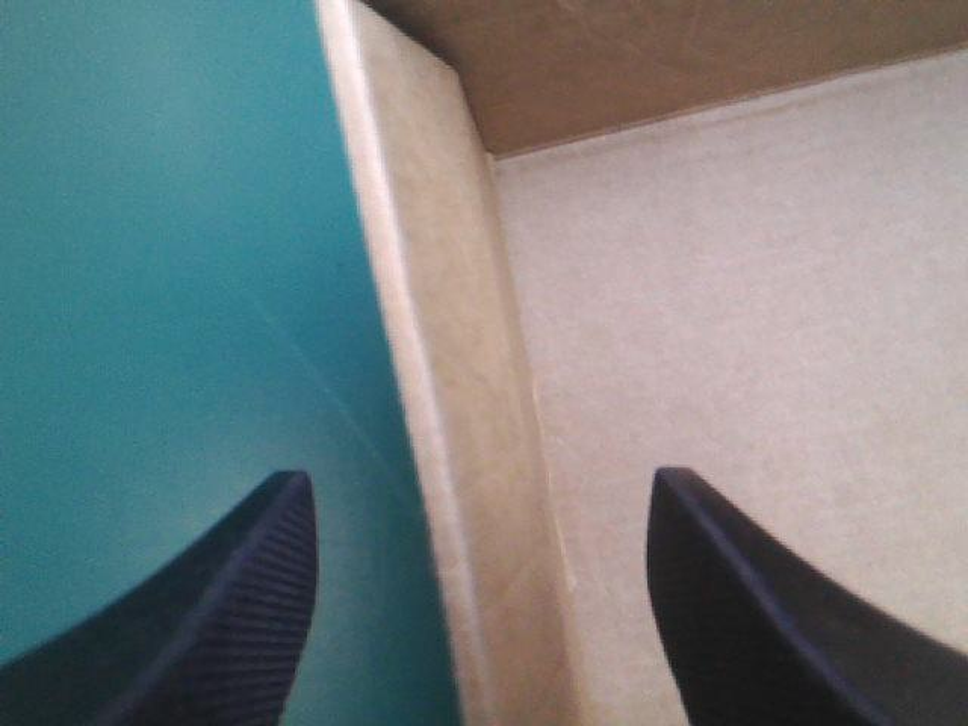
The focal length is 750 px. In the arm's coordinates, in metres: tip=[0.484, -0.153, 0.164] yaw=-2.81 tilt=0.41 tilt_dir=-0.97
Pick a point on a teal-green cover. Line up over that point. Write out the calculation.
Teal-green cover: pixel (192, 344)
Going straight down, the gripper lands at: (516, 454)
Error right in the image ≈ -0.088 m
Error up in the image ≈ 0.030 m
Image right, in the arm's axes = (cos(yaw), sin(yaw)) = (cos(-2.81), sin(-2.81)) = (-0.946, -0.326)
Image up, in the arm's axes = (-sin(yaw), cos(yaw)) = (0.326, -0.946)
Move = error right × image right + error up × image up = -0.088 × (-0.946, -0.326) + 0.030 × (0.326, -0.946) = (0.093, 0.000) m
Target = tip + move = (0.484, -0.153) + (0.093, 0.000) = (0.577, -0.153) m
Distance to move = √(0.093² + 0.000²) = 0.093 m
Lined up to begin with (within 0.02 m)? 0.093 ≥ 0.02, so no
